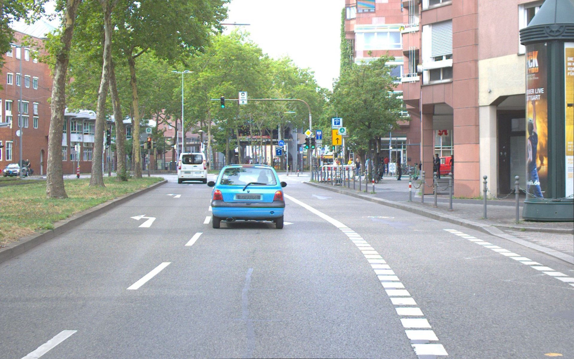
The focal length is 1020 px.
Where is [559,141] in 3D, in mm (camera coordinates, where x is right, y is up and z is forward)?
(6072, 753, 22636)

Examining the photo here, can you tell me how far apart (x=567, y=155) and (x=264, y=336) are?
15.1 metres

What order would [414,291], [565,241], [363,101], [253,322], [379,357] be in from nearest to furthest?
[379,357]
[253,322]
[414,291]
[565,241]
[363,101]

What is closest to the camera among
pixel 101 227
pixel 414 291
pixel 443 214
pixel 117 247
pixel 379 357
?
pixel 379 357

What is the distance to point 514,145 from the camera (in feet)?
123

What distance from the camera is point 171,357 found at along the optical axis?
7977 mm

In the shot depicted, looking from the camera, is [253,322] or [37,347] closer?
[37,347]

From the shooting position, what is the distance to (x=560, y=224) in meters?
22.1

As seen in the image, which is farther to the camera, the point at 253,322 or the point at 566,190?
the point at 566,190

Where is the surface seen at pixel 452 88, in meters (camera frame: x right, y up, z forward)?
(5.91, 3.07, 36.11)

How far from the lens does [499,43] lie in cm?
3388

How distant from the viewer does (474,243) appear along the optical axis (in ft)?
61.7

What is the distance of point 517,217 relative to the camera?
980 inches

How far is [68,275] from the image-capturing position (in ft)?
43.6

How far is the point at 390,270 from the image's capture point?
1413 cm

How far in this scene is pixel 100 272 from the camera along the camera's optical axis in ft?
44.7

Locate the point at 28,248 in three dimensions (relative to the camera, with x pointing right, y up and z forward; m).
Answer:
(-4.00, -1.13, 15.98)

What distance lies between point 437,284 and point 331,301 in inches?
80.0

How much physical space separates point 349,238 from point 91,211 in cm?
878

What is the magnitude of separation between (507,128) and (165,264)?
2691 centimetres

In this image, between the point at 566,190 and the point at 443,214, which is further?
the point at 443,214

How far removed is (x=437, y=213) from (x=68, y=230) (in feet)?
38.8

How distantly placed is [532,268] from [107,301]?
6616mm
